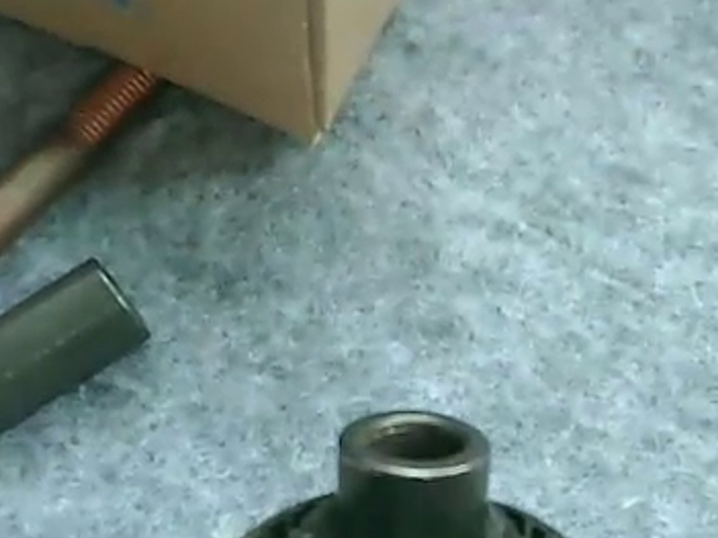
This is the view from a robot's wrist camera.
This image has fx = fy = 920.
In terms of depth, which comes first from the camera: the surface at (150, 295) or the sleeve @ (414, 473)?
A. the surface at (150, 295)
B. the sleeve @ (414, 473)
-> B
